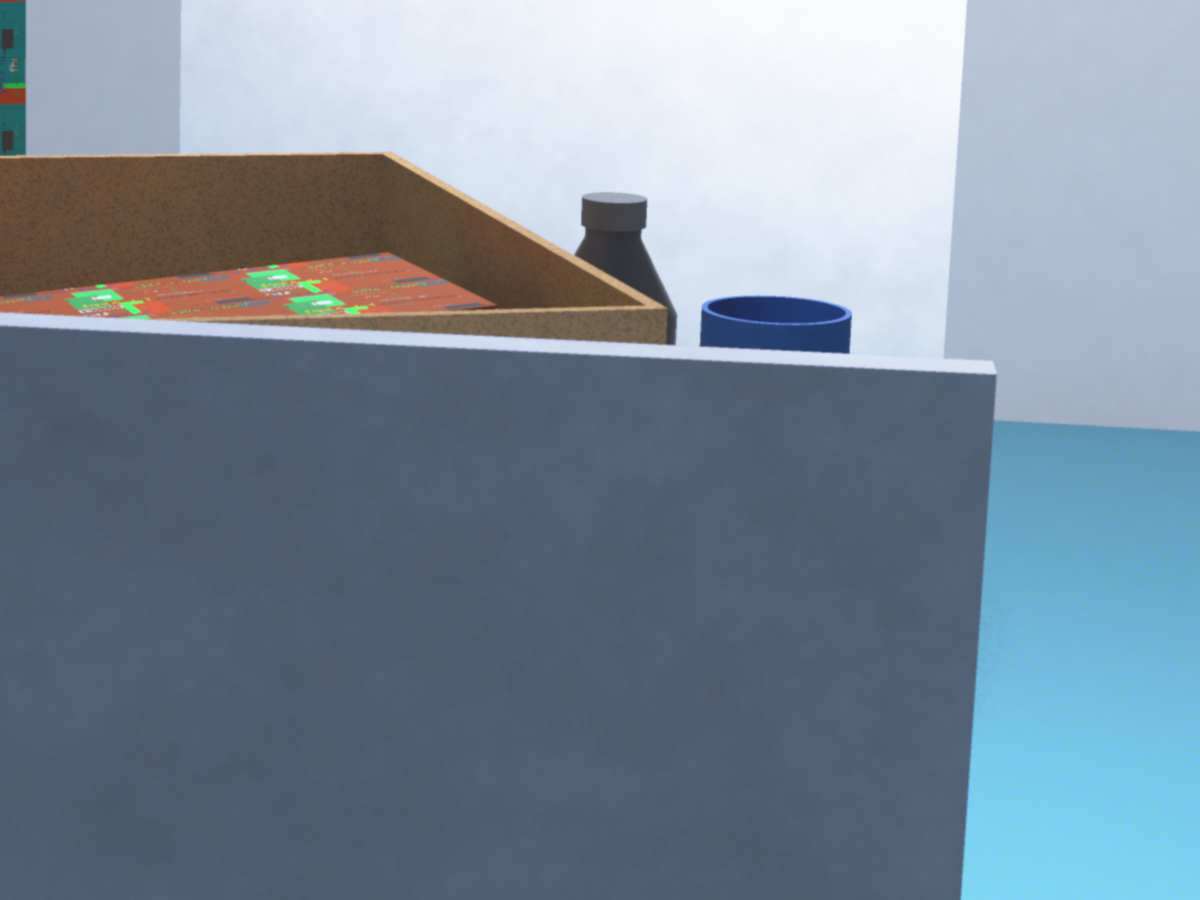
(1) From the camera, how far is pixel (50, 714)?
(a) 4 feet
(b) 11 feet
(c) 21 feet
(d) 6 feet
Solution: a
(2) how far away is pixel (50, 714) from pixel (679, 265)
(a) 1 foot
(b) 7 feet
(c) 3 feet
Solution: b
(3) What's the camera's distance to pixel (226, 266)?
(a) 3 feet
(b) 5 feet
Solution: b
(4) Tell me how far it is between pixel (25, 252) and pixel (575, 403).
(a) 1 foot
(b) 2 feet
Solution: b
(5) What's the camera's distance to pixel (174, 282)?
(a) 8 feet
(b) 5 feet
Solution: b
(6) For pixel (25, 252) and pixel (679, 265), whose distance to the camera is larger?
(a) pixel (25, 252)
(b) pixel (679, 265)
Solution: b
